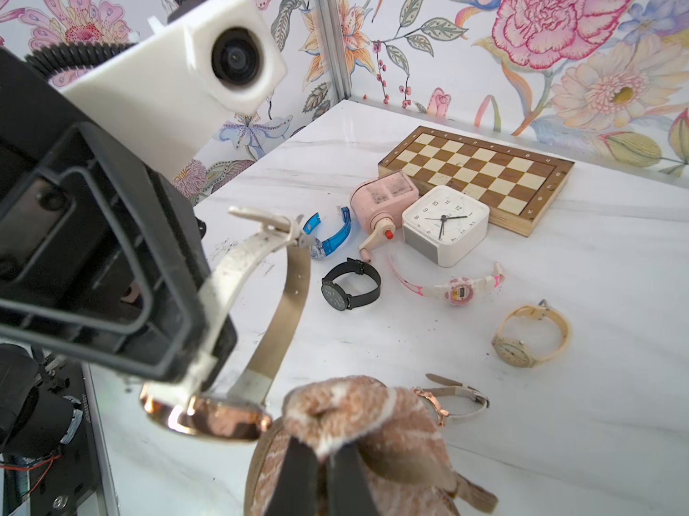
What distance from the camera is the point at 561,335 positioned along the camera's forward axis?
332 mm

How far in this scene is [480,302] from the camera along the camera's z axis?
370 mm

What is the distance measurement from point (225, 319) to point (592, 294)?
405 millimetres

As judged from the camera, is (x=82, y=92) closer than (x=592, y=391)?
Yes

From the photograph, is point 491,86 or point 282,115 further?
point 282,115

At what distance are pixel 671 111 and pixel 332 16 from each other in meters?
0.622

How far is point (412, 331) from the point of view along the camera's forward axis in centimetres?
36.4

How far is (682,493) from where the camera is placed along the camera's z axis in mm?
252

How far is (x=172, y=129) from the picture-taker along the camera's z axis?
0.106m

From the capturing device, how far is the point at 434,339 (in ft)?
1.159

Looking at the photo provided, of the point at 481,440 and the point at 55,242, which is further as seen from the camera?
the point at 481,440

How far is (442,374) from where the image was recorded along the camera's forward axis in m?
0.329

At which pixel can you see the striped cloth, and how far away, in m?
(364,412), 0.075 m

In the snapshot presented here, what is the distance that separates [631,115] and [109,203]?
0.611 meters

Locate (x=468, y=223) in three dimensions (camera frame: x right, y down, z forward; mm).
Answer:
(153, -41, 398)

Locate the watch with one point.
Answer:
[206, 418]

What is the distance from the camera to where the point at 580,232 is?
1.319ft

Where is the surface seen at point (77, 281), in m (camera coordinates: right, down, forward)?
(-0.077, 0.006, 0.082)

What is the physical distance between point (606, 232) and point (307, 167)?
0.472m
